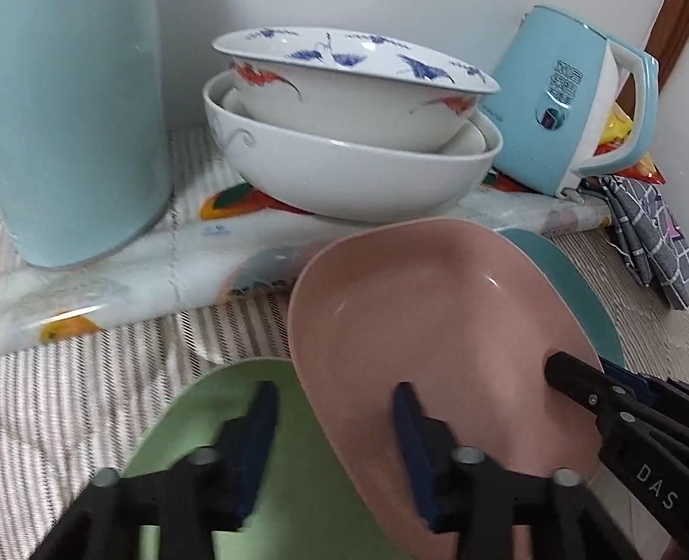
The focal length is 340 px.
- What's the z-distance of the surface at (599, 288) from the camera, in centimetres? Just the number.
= 27.0
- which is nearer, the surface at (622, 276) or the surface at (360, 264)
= surface at (360, 264)
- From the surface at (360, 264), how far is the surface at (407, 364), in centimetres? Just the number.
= 4.5
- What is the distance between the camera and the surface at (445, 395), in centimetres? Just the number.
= 13.2
